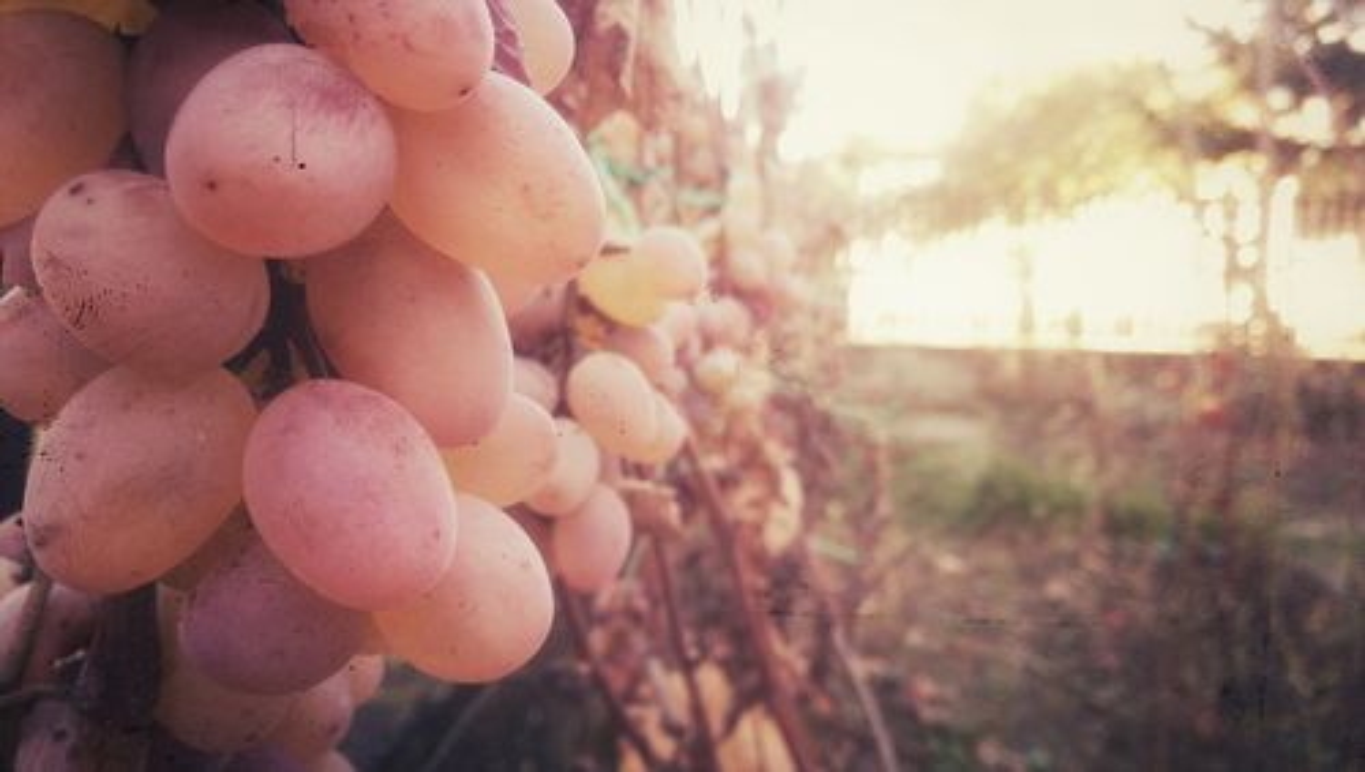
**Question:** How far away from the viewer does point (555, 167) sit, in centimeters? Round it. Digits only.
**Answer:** 15

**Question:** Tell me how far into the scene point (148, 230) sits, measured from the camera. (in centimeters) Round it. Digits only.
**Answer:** 13

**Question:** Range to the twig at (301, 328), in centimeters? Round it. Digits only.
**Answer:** 15

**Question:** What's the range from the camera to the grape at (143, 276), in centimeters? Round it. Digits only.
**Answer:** 13

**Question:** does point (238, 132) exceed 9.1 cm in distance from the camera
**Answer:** Yes

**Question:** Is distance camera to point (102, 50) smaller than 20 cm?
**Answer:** Yes

